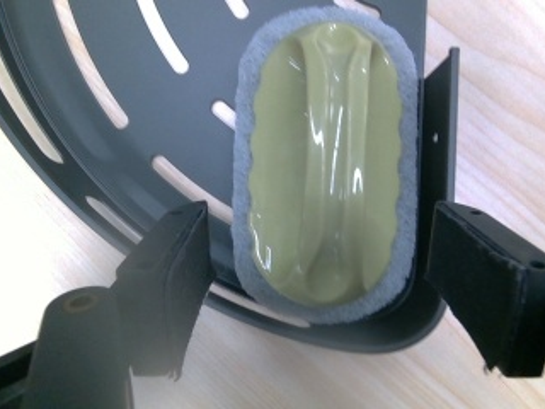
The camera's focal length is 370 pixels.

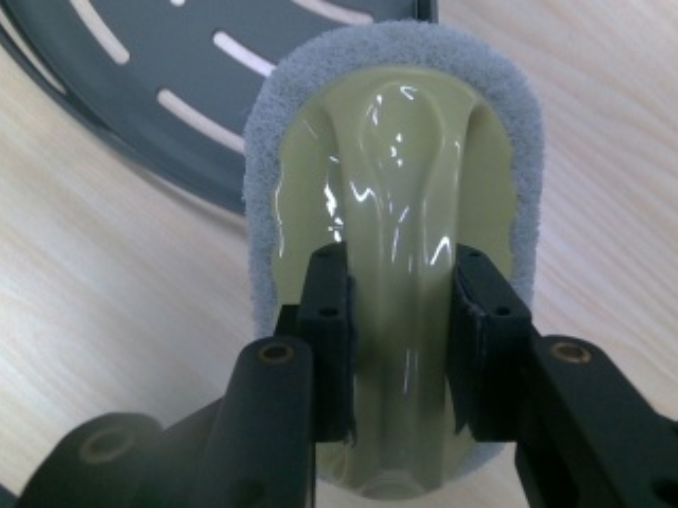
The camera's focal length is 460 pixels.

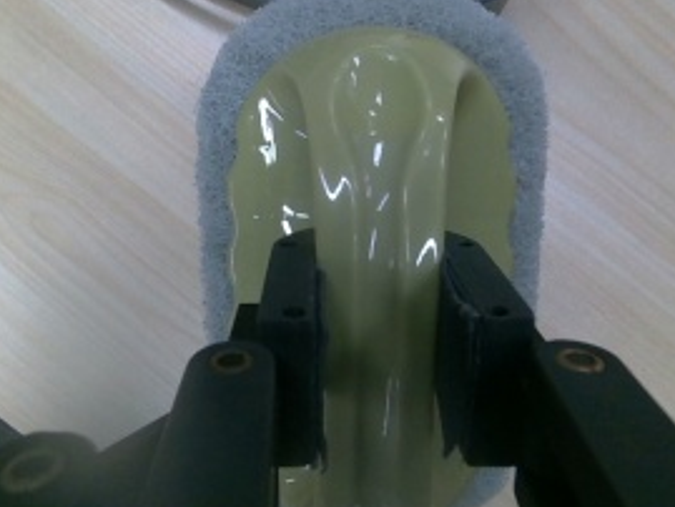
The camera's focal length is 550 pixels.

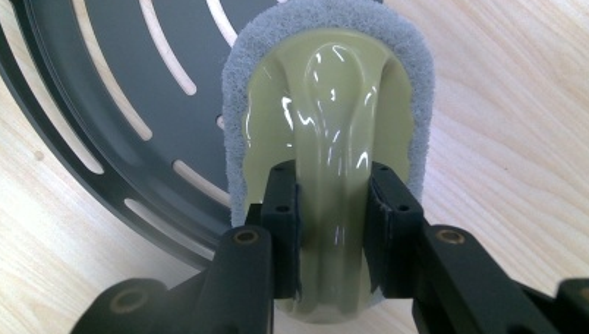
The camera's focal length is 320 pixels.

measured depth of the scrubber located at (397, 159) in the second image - 9.2 cm
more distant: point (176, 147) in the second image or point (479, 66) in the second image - point (176, 147) in the second image
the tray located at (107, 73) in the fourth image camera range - 20.2 cm
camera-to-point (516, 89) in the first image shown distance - 17.9 cm
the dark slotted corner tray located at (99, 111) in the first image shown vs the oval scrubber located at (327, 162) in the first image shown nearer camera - the oval scrubber
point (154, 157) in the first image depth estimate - 18.7 cm
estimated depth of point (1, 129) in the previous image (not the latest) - 20.3 cm
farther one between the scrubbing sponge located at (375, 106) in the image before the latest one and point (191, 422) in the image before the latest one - the scrubbing sponge located at (375, 106) in the image before the latest one
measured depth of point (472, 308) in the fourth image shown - 5.0 cm
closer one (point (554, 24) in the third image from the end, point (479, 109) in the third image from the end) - point (479, 109) in the third image from the end
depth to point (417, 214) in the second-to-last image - 9.2 cm
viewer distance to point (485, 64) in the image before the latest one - 10.5 cm
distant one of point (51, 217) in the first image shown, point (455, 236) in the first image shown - point (51, 217) in the first image shown
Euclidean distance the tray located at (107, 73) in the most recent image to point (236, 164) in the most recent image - 13.5 cm
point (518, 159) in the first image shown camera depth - 18.0 cm
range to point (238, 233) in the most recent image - 7.4 cm
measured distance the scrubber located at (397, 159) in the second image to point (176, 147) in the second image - 17.2 cm
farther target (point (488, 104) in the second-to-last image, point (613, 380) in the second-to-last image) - point (488, 104) in the second-to-last image
